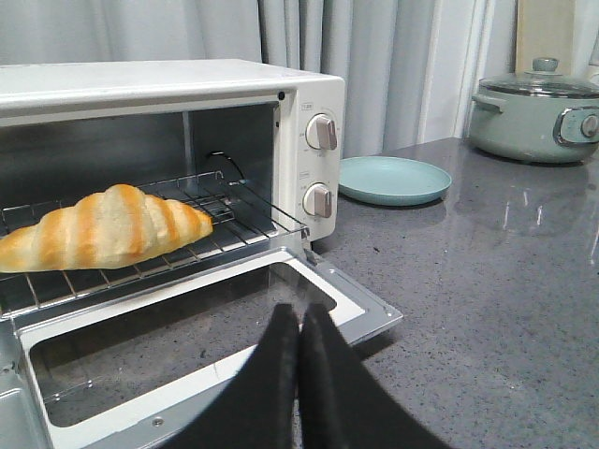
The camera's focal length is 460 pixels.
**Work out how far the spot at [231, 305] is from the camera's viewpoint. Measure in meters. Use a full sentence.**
Seen from the camera, the spot at [231, 305] lies at a depth of 0.445m.

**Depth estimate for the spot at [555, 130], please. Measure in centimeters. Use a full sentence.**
Looking through the camera, the spot at [555, 130] is about 79.3cm away.

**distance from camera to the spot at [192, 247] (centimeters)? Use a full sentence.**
In this image, the depth of the spot at [192, 247] is roughly 42.5cm.

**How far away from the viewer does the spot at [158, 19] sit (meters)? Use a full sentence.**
The depth of the spot at [158, 19] is 0.594m.

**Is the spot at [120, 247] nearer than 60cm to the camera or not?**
yep

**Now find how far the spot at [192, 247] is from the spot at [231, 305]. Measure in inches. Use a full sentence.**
The distance from the spot at [231, 305] to the spot at [192, 247] is 2.7in.

